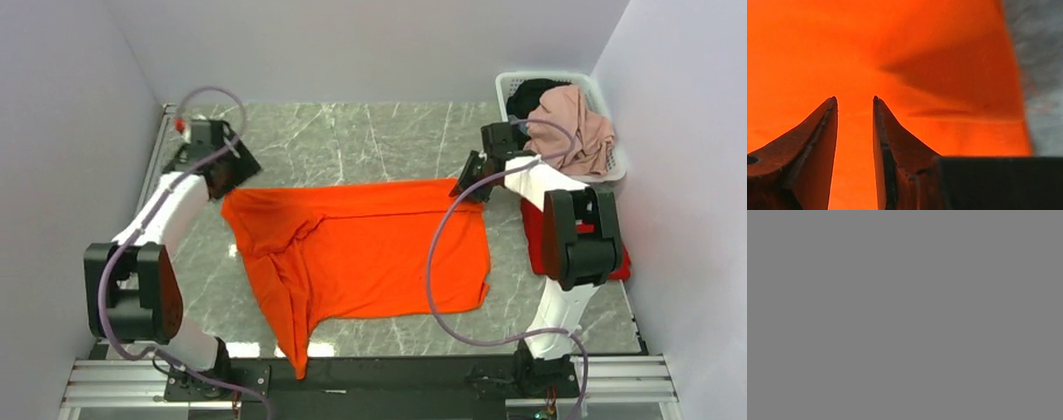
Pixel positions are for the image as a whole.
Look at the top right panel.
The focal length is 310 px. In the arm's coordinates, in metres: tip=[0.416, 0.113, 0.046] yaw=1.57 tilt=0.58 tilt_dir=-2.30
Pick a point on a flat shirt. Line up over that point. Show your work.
Flat shirt: pixel (843, 16)
Where the gripper would land: (878, 79)
Offset right in the image ~ -0.020 m
Offset up in the image ~ 0.035 m
Image right, in the arm's axes = (cos(yaw), sin(yaw)) = (cos(1.57), sin(1.57)) = (0.001, 1.000)
Image up, in the arm's axes = (-sin(yaw), cos(yaw)) = (-1.000, 0.001)
Move = offset right * image right + offset up * image up = -0.020 * (0.001, 1.000) + 0.035 * (-1.000, 0.001) = (-0.035, -0.020) m
Target = tip + move = (0.416, 0.113) + (-0.035, -0.020) = (0.381, 0.093) m
Length of the move = sqrt((-0.035)**2 + (-0.020)**2) = 0.040 m
Lined up already (within 0.02 m)? 0.040 >= 0.02, so no
